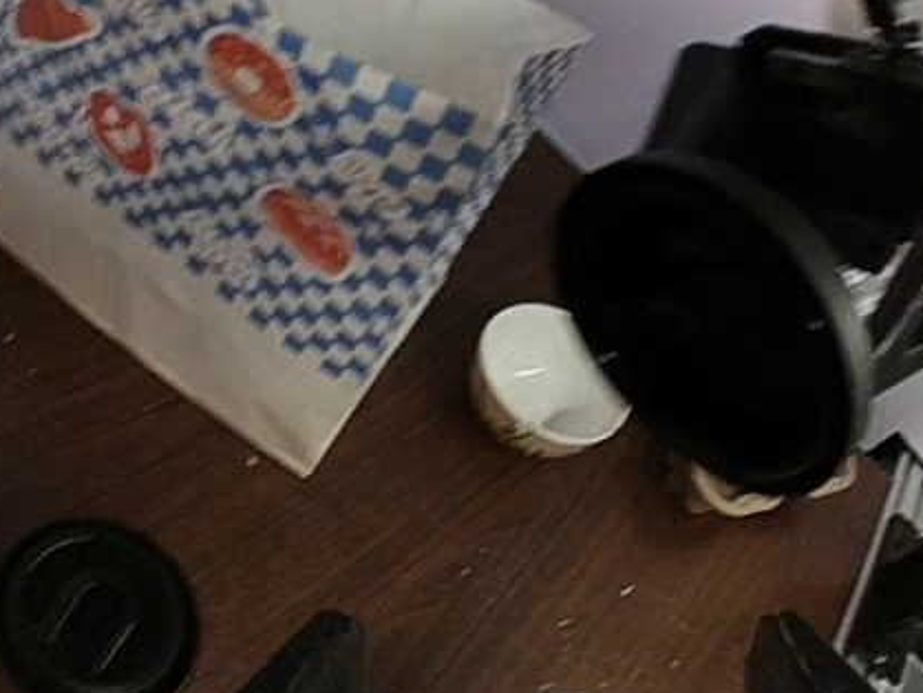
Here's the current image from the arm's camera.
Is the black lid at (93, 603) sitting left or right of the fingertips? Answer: Left
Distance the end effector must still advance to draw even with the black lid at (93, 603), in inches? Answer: About 3.5 inches
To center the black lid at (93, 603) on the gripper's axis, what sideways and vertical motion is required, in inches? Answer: 6.9 inches to the left; 4.8 inches down
